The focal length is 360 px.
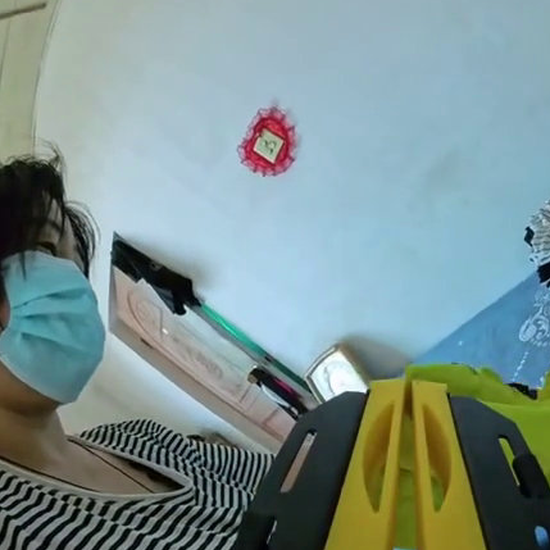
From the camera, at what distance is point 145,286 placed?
12.307ft

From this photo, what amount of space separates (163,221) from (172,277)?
1.672ft

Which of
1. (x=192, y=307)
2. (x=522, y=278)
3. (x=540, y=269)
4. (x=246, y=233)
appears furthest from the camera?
(x=192, y=307)

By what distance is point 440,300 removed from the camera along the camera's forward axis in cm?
209.4

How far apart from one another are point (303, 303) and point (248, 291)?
1.661 feet

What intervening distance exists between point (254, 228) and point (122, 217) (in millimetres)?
1500

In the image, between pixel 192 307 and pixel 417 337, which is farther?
pixel 192 307

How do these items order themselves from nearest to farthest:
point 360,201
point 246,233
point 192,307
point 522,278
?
point 522,278, point 360,201, point 246,233, point 192,307

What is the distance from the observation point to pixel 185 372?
438.4 centimetres

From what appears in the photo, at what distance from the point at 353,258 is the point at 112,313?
3.302 metres

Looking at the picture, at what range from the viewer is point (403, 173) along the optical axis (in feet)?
6.366

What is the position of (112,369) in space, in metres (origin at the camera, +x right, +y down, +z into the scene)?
(-2.475, 1.204, 5.223)

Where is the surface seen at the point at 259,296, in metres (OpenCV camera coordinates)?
(-0.123, 0.167, 2.966)

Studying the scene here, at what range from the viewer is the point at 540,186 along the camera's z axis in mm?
1515

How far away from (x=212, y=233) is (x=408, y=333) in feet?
5.455

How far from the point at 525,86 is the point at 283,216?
161.1cm

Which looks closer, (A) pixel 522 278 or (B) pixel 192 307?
(A) pixel 522 278

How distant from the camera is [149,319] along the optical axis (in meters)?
4.081

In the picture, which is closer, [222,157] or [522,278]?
[522,278]

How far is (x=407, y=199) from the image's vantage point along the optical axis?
1984 mm

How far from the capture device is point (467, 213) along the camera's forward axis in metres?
1.802

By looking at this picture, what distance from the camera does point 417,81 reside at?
1700mm

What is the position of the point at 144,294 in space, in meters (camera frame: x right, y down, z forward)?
(-1.370, 0.134, 3.857)
